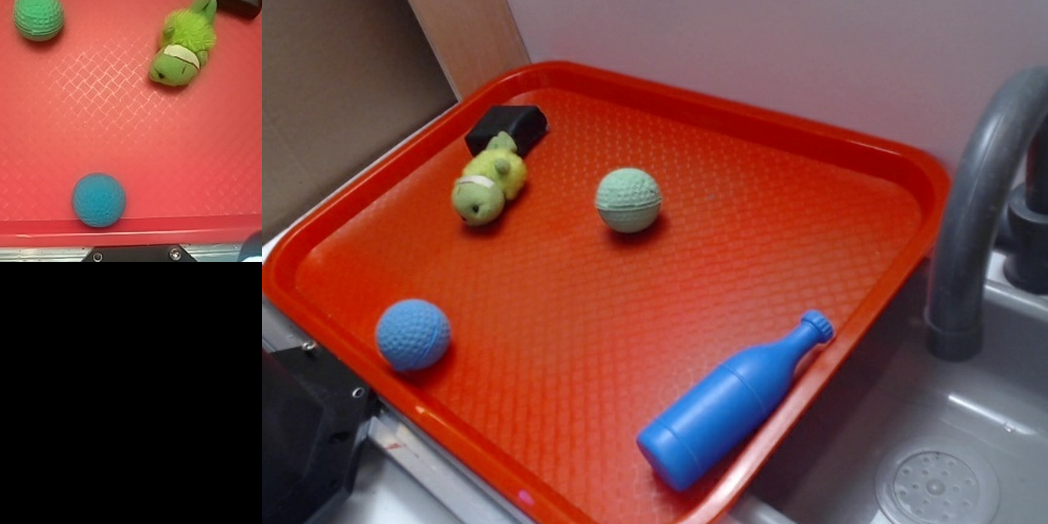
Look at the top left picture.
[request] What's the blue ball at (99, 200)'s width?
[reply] About 0.040 m across.
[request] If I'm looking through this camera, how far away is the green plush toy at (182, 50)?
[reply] Estimated at 0.268 m.
